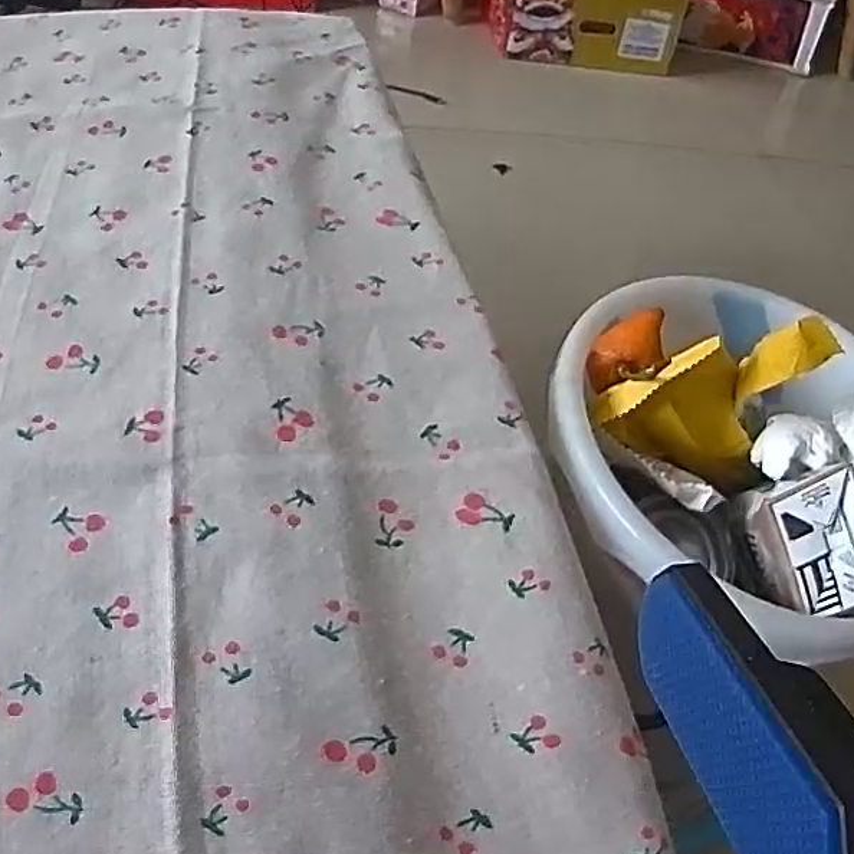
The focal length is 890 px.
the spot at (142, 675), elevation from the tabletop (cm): 0.0
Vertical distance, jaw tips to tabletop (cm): 9.8
